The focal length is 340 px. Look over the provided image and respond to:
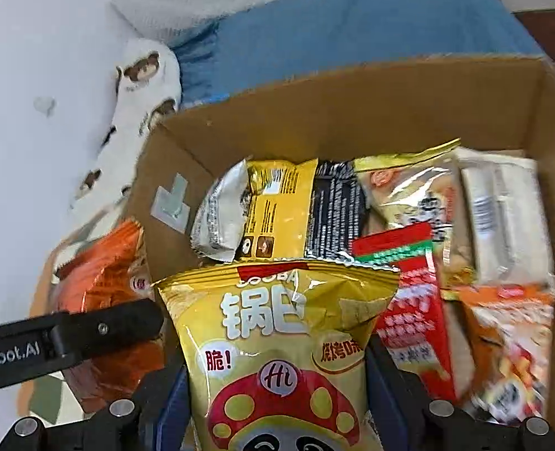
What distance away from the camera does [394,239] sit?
23.1cm

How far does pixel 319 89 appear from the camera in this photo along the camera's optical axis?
0.24 metres

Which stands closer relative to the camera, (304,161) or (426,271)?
(426,271)

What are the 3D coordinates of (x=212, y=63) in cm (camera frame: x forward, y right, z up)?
(124.7, -25.6, 65.0)

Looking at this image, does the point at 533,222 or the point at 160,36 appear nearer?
the point at 533,222

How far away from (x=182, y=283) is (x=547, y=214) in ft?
0.85

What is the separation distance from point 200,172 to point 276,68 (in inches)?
32.91

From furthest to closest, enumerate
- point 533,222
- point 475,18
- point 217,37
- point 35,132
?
point 217,37 > point 35,132 > point 475,18 > point 533,222

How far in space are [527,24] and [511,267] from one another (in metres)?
1.80

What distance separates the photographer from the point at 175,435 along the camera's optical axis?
0.08 metres

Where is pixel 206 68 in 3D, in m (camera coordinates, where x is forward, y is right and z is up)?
(1.248, -0.280, 0.626)

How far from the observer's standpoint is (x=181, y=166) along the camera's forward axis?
0.32 metres

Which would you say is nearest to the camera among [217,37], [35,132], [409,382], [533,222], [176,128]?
[409,382]

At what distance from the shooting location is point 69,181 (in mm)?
1084

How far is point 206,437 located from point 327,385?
40 millimetres

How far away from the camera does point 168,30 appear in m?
1.46

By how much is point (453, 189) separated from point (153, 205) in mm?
245

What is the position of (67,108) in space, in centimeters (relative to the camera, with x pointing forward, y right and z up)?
(109.9, -81.3, 46.7)

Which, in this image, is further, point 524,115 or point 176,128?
point 176,128

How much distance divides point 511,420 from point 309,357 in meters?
0.17

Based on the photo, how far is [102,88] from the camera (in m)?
1.26

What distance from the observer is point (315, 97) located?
24.5 cm

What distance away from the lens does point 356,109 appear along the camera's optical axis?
0.25m
